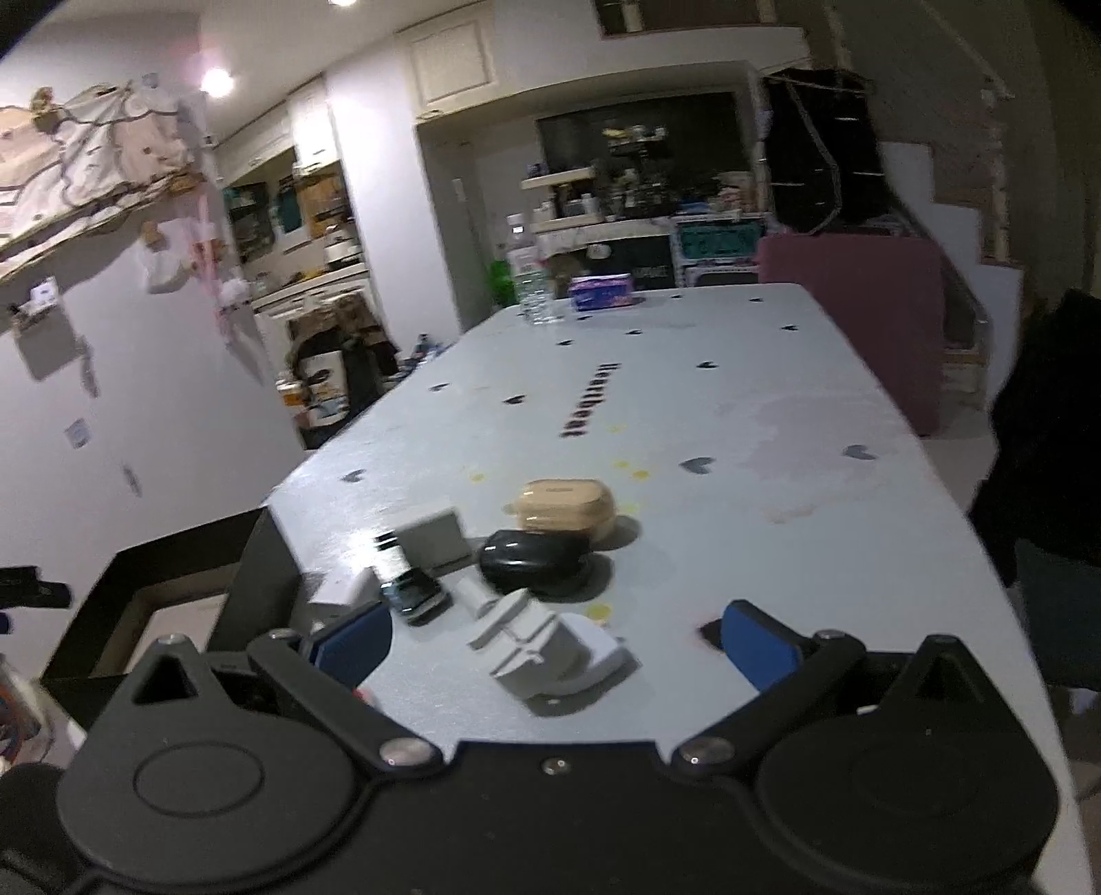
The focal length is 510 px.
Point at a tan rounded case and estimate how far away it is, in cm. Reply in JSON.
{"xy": [564, 508], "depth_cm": 34.8}
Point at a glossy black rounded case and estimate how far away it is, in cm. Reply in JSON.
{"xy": [532, 560], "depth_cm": 31.8}
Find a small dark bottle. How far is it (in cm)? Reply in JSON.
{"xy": [407, 582], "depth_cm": 34.1}
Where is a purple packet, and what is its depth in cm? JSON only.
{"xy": [602, 289], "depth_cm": 95.7}
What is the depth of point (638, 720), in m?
0.233
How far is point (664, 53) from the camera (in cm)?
139.8
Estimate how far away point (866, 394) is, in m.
0.488
